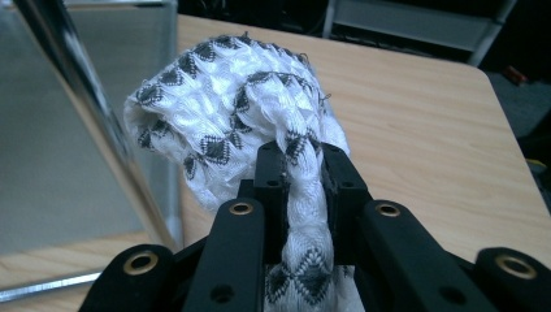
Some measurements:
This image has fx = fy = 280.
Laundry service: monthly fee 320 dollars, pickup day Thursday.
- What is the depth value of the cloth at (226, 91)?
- Roughly 4.3in.
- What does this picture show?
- A black robot gripper is holding a crumpled white cloth with a dark diamond pattern above a wooden surface.
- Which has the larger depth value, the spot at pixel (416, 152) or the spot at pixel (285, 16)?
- The spot at pixel (285, 16).
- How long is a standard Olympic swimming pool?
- 50 metres
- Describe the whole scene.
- A black gripper with brass-coloured fittings pinches a white patterned cloth over a light wood tabletop. Shiny metal bars and a greyish panel are on the left. The background beyond the table is dark, with a grey piece at the top right.
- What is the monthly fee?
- 320 dollars
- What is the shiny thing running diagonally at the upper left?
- It is a shiny metal pole or rail.
